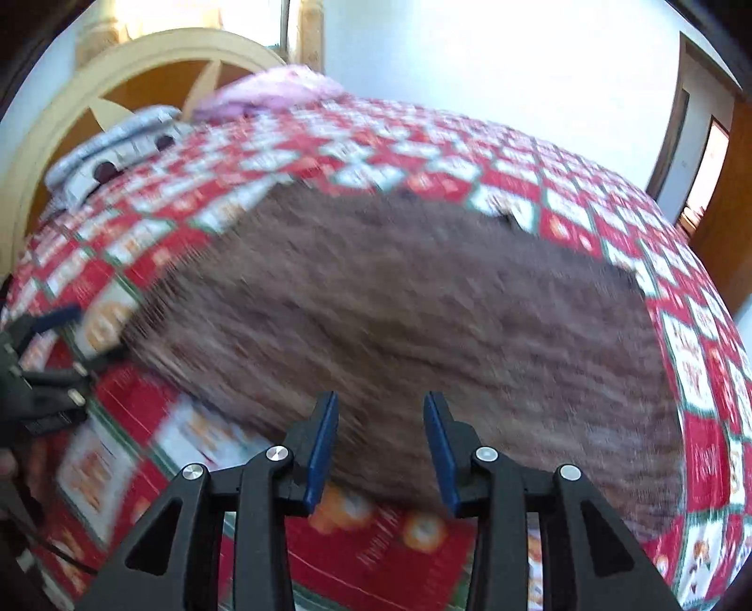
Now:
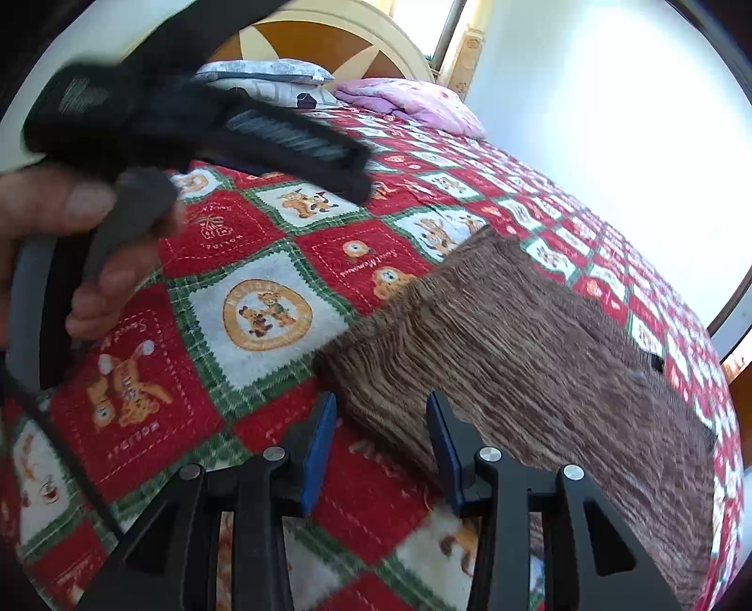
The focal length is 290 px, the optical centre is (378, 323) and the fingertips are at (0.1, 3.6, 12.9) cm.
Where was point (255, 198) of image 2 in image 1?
[104, 253]
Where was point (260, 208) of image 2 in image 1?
[106, 259]
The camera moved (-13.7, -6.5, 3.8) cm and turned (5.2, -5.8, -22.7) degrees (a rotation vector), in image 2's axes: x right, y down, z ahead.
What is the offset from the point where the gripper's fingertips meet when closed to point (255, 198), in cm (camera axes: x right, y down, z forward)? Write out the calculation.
Same point in image 1: (104, 253)
Lens distortion: too large to triangulate
Depth ≈ 21.7 cm
Right of the camera ≈ -10.6 cm
Down from the camera ≈ -10.9 cm
Offset = (right, down, depth) - fingertips = (-10.6, -10.9, 21.7) - (0.1, 3.6, 12.9) = (-10.7, -14.5, 8.8) cm
Would the fingertips close on that exact spot? no
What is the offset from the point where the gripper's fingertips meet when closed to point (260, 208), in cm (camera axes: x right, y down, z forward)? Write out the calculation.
Same point in image 1: (106, 259)
Lens distortion: too large to triangulate
Depth ≈ 20.9 cm
Right of the camera ≈ -9.7 cm
Down from the camera ≈ -9.4 cm
Offset = (right, down, depth) - fingertips = (-9.7, -9.4, 20.9) - (0.1, 3.6, 12.9) = (-9.8, -13.0, 8.0) cm
Would the fingertips close on that exact spot? no
